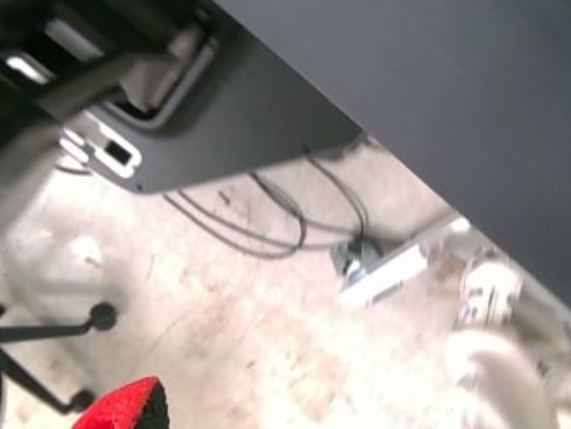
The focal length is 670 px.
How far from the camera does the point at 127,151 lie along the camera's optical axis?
956mm

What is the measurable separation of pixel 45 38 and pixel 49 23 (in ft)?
0.06

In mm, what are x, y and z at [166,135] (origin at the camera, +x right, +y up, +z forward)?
(-158, 106, 918)

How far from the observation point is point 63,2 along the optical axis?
721 mm

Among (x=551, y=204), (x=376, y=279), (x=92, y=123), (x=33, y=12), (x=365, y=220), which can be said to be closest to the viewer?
(x=551, y=204)

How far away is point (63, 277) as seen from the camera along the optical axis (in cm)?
173.5

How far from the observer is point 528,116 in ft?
0.50

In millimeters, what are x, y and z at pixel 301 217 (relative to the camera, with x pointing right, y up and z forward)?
(36, -6, 1369)

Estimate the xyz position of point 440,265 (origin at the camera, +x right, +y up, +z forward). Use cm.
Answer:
(31.2, -10.3, 132.2)

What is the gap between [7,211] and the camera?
0.47 metres

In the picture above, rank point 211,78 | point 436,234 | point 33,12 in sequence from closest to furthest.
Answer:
point 33,12, point 211,78, point 436,234

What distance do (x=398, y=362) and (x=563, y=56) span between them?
1437 mm

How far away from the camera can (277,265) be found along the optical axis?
1467 millimetres

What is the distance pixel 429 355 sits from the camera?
147.2cm

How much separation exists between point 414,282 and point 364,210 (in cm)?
19.8

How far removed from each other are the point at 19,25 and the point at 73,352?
55.47 inches

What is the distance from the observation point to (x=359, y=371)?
5.165ft

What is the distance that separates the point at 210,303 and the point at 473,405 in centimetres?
72.8

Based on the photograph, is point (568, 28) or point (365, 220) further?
point (365, 220)

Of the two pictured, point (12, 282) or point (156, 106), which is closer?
point (156, 106)

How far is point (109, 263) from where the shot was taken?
1.65 m

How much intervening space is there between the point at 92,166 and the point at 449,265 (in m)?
0.71

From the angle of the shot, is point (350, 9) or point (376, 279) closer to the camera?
point (350, 9)
